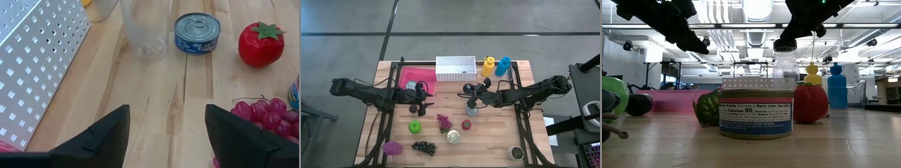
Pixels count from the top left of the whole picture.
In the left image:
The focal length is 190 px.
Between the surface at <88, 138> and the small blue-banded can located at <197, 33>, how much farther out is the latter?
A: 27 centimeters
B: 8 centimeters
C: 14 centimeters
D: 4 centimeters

A: 27 centimeters

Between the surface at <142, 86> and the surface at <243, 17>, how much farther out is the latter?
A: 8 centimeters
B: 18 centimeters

A: 8 centimeters

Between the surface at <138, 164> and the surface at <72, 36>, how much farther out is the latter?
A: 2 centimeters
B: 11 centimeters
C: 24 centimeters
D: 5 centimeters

B: 11 centimeters

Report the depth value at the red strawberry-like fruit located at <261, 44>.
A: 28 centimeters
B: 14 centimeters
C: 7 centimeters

A: 28 centimeters

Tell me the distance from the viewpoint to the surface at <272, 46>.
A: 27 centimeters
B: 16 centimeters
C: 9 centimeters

A: 27 centimeters

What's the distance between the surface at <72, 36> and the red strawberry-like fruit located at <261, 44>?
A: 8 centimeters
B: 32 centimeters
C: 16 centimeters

B: 32 centimeters

